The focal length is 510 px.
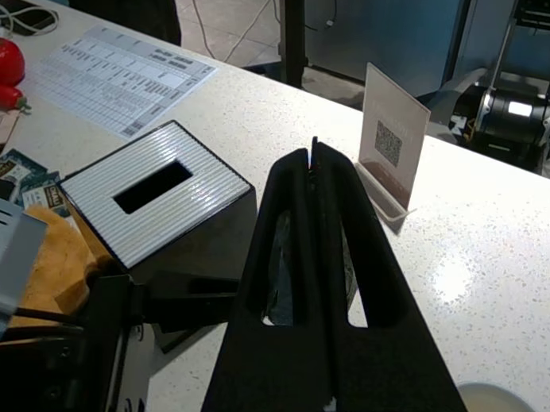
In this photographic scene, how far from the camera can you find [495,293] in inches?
21.64

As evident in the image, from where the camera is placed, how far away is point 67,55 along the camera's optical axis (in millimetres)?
906

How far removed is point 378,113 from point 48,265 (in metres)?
0.420

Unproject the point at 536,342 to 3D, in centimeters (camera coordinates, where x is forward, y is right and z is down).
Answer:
(51.0, 25.8, 13.5)

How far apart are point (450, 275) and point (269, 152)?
11.34 inches

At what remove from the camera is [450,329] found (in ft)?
1.727

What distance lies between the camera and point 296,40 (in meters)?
1.578

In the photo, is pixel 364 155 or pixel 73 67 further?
pixel 73 67

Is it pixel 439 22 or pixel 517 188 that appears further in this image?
pixel 439 22

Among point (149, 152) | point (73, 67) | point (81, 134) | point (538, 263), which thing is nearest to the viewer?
point (149, 152)

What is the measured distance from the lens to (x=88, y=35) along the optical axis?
94.7 centimetres

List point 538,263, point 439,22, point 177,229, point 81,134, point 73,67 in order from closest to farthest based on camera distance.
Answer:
point 177,229 → point 538,263 → point 81,134 → point 73,67 → point 439,22

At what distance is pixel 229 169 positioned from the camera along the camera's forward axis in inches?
18.65

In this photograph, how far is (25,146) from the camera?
0.747 m

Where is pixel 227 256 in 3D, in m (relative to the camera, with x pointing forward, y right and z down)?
(0.493, -0.047, 0.048)

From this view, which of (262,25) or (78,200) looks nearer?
(78,200)

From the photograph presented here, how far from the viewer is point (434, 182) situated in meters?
0.655

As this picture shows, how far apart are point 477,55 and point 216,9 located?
55.44 inches

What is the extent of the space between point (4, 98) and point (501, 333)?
2.532 ft

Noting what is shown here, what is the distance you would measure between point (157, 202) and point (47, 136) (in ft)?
1.330

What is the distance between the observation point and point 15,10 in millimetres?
993

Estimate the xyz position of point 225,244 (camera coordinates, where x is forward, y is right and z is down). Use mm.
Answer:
(477, -48, 36)

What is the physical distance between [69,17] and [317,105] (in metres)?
0.574
